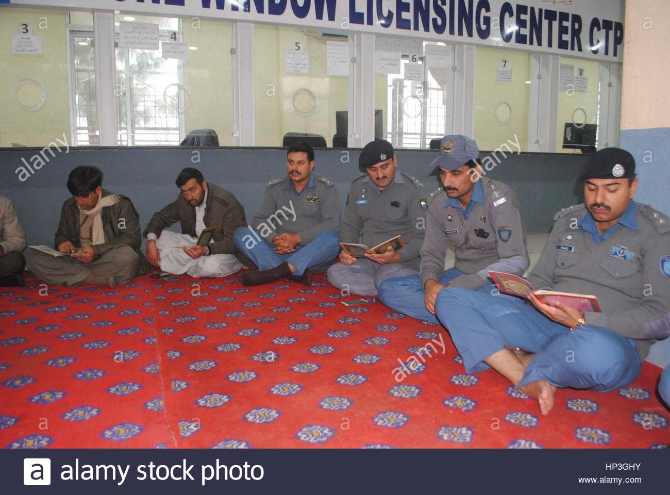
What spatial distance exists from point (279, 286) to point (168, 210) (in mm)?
1240

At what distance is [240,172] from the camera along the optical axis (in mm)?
4930

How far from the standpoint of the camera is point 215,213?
13.6ft

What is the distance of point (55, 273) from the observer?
145 inches

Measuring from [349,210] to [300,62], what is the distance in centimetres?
201

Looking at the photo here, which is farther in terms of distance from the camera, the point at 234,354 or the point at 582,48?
the point at 582,48

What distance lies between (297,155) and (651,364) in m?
2.58

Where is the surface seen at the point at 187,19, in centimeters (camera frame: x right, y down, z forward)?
(-126, -195, 464)

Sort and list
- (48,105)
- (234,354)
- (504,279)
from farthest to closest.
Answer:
(48,105) → (234,354) → (504,279)

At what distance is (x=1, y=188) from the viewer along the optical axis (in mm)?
4289

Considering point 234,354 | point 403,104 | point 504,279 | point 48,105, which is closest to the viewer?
point 504,279

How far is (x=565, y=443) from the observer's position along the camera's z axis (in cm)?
166

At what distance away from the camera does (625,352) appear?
1.75 metres

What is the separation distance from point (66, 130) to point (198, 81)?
119 centimetres

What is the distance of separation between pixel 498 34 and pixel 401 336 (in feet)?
13.9

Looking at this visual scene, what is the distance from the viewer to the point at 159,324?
2879 millimetres

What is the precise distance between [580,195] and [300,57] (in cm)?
369

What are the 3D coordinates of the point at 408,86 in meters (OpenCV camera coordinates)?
(0.75, -1.64, 5.53)

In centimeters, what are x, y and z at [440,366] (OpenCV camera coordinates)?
(45, 51, 229)

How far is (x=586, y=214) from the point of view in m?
2.06

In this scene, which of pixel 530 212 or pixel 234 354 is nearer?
pixel 234 354

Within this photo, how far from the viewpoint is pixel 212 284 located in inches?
150

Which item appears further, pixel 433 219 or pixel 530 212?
pixel 530 212
